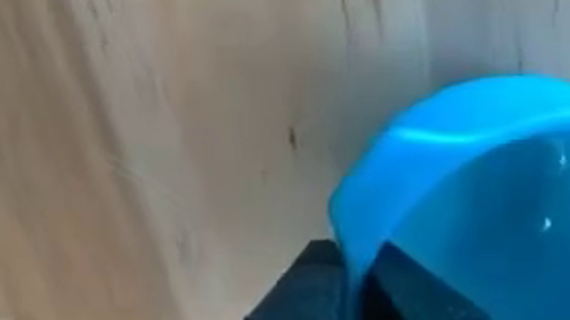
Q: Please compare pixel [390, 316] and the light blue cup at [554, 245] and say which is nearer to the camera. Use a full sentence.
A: In this photo, of pixel [390, 316] and the light blue cup at [554, 245], the one closer to the camera is pixel [390, 316].
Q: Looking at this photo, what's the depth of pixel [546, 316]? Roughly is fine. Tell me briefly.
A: Pixel [546, 316] has a depth from the camera of 13 centimetres.
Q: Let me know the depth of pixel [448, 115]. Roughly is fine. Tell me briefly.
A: The picture puts pixel [448, 115] at a depth of 11 centimetres.
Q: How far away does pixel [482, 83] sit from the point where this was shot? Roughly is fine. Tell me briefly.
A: The depth of pixel [482, 83] is 12 centimetres.
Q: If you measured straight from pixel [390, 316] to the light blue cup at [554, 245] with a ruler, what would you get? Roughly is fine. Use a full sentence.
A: distance from pixel [390, 316] to the light blue cup at [554, 245] is roughly 6 centimetres
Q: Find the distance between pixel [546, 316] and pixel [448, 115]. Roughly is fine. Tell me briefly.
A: The distance separating pixel [546, 316] and pixel [448, 115] is roughly 5 centimetres.
